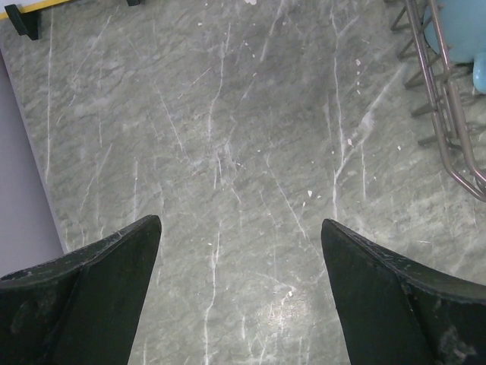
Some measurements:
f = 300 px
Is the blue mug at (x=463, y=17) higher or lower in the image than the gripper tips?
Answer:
In the image, the blue mug at (x=463, y=17) appears higher than the gripper tips.
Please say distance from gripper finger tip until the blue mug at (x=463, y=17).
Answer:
The distance separating the blue mug at (x=463, y=17) from the fingertips is 245 millimeters.
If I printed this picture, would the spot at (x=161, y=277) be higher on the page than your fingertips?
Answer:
No.
